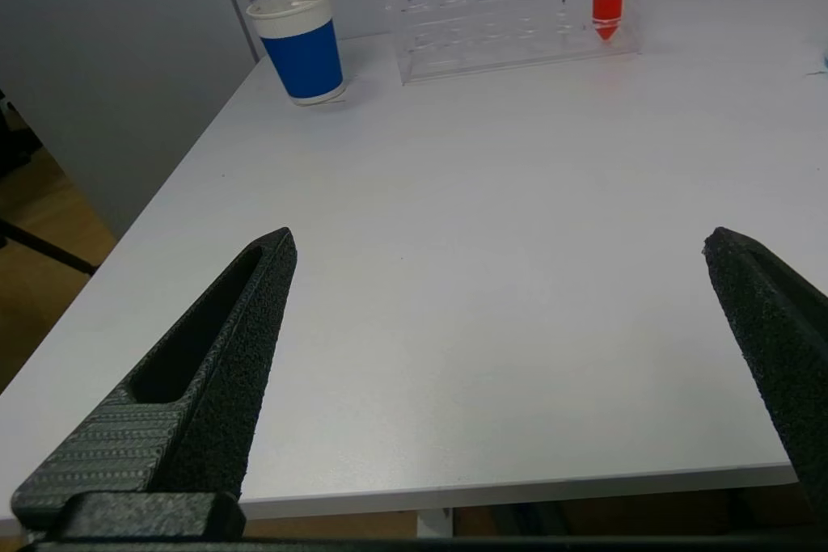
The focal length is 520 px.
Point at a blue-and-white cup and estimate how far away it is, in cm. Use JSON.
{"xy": [291, 15], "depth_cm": 46.7}
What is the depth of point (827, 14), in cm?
51.9
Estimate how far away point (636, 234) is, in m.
0.313
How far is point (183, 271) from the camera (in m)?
0.351
